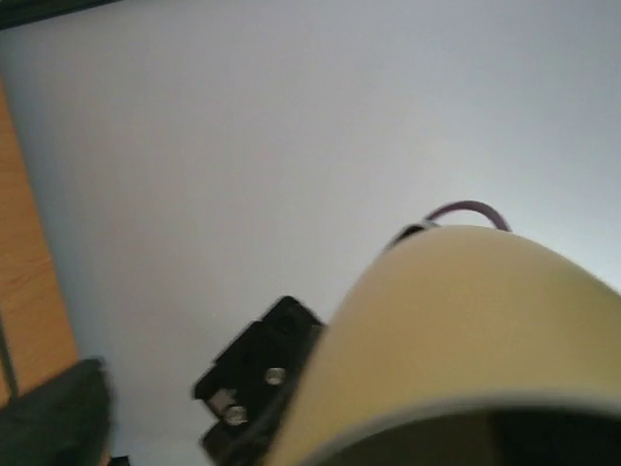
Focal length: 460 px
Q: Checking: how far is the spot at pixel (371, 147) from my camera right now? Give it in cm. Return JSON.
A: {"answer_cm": 70.4}
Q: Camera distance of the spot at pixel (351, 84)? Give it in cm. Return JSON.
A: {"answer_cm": 69.1}
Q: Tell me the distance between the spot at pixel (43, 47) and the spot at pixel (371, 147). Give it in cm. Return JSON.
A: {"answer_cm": 52.6}
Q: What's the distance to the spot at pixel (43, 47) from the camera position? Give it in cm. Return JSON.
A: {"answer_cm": 67.1}
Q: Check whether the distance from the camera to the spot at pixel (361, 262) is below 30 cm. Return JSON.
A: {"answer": false}
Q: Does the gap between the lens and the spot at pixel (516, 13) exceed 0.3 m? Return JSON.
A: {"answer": true}
